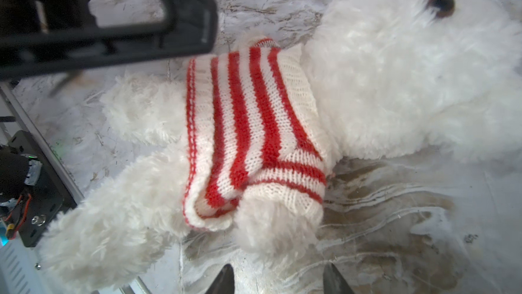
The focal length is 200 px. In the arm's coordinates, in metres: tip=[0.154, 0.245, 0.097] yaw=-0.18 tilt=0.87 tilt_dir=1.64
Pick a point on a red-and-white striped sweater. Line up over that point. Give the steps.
Red-and-white striped sweater: at (258, 138)
Where the gripper would land: (304, 260)
Gap right in the image ≈ -0.007 m
Gap up in the image ≈ 0.064 m
Image right, in the arm's axes = (cos(yaw), sin(yaw)) = (cos(-0.18), sin(-0.18)) = (0.984, -0.179)
Image up, in the arm's axes = (-sin(yaw), cos(yaw)) = (0.179, 0.984)
Move = gap right · image right + gap up · image up = -0.007 · (0.984, -0.179) + 0.064 · (0.179, 0.984) = (0.005, 0.064) m
Goal = tip + move = (0.154, 0.245) + (0.005, 0.064) = (0.159, 0.309) m
Length of the move = √(0.005² + 0.064²) = 0.064 m
Lined up before moving (within 0.02 m)? 0.064 ≥ 0.02, so no
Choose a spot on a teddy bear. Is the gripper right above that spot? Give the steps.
Teddy bear: at (402, 78)
Where the gripper would land: (304, 260)
Gap right in the image ≈ 0.073 m
Gap up in the image ≈ 0.092 m
Image right, in the arm's axes = (cos(yaw), sin(yaw)) = (cos(-0.18), sin(-0.18)) = (0.984, -0.179)
Image up, in the arm's axes = (-sin(yaw), cos(yaw)) = (0.179, 0.984)
Move = gap right · image right + gap up · image up = 0.073 · (0.984, -0.179) + 0.092 · (0.179, 0.984) = (0.088, 0.077) m
Goal = tip + move = (0.154, 0.245) + (0.088, 0.077) = (0.242, 0.322) m
Length of the move = √(0.088² + 0.077²) = 0.117 m
Lined up (within 0.02 m)? 0.117 ≥ 0.02, so no
